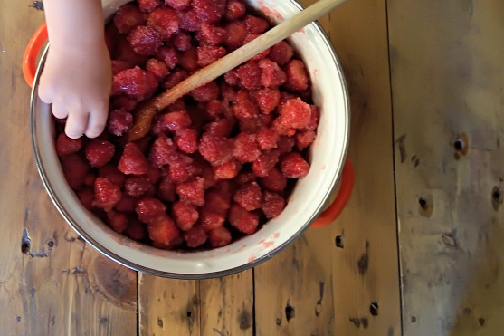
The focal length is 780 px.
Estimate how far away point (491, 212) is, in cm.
77.0
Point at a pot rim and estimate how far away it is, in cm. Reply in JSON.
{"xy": [212, 273], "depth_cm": 61.9}
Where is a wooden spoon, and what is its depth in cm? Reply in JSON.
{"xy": [271, 36], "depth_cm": 62.4}
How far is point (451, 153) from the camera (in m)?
0.772
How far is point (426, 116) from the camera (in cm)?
77.1
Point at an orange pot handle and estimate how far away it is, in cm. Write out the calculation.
Pixel: (339, 197)
Endpoints: (320, 226), (352, 165)
Size in pixels = √((352 − 320)² + (226 − 165)²) = 69 px
Real size ≈ 6.0 cm
Depth = focal length × real size ÷ size in pixels = 780 × 6.0 ÷ 69 = 67.8 cm
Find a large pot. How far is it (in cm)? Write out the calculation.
Pixel: (303, 189)
Endpoints: (121, 263), (300, 4)
Size in pixels = √((300 − 121)² + (263 − 4)²) = 315 px
Real size ≈ 26.3 cm
Depth = focal length × real size ÷ size in pixels = 780 × 26.3 ÷ 315 = 65.1 cm
